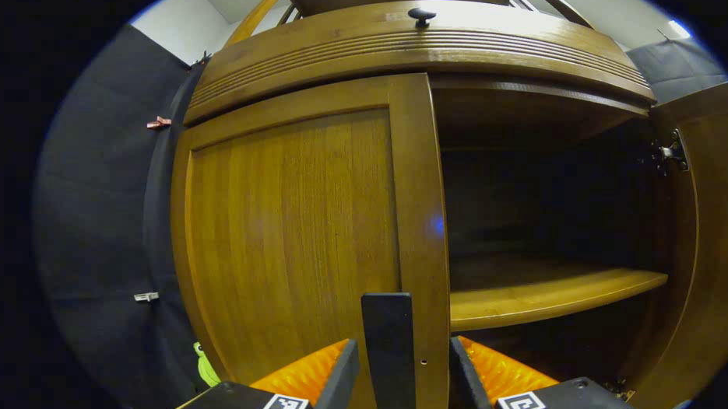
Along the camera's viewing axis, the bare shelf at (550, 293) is 17 cm out.
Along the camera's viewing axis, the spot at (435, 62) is 17 cm out.
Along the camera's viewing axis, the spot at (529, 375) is 6 cm out.
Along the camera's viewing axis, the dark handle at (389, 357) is 13 cm out.
